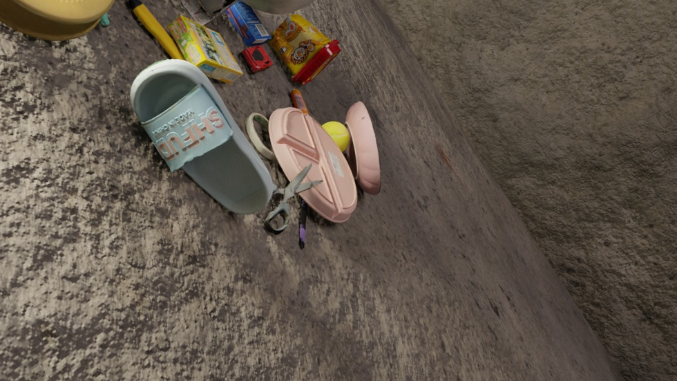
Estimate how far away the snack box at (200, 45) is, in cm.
100.4
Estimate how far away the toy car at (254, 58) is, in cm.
120.4
